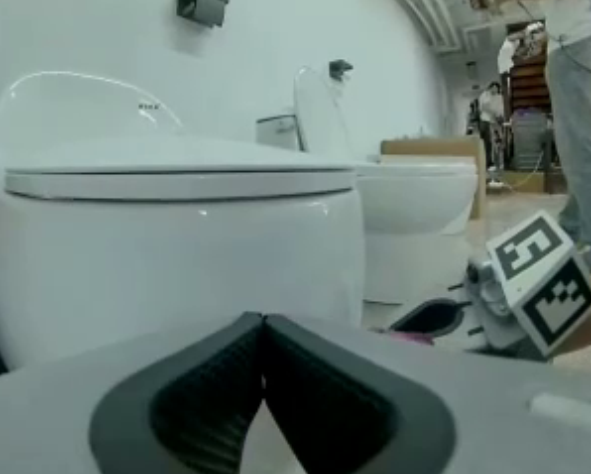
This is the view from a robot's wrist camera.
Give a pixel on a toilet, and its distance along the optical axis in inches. (163,242), 7 inches
